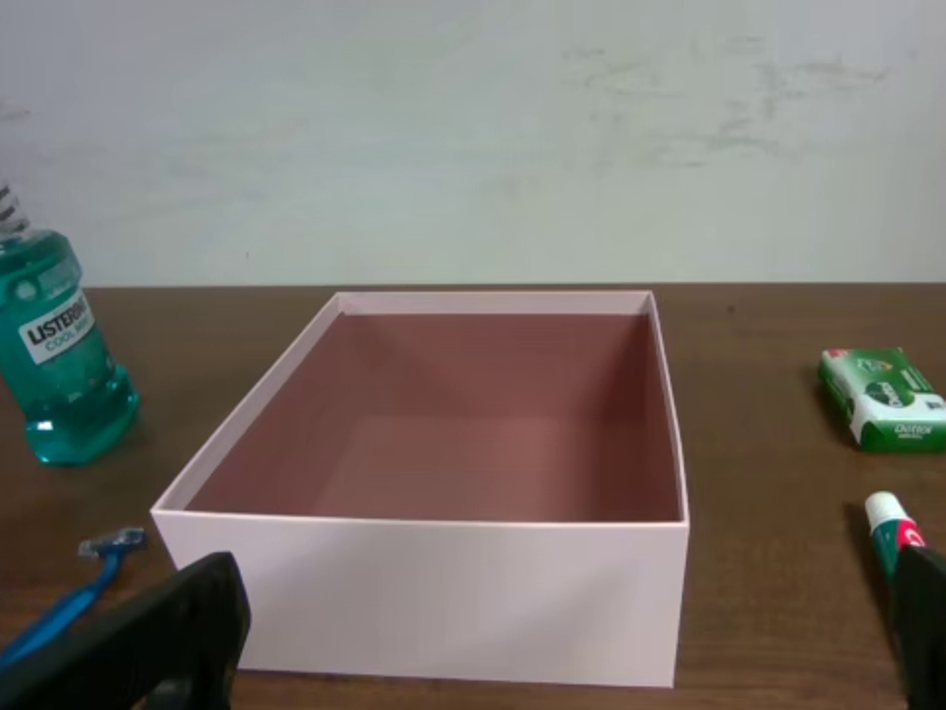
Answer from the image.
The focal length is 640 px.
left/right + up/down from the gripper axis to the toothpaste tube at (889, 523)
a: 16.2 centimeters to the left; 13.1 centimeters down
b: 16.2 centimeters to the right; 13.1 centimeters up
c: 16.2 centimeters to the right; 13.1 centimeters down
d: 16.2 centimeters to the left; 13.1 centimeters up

c

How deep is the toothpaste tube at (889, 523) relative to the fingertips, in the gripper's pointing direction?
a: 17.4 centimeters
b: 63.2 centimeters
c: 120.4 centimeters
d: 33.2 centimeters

a

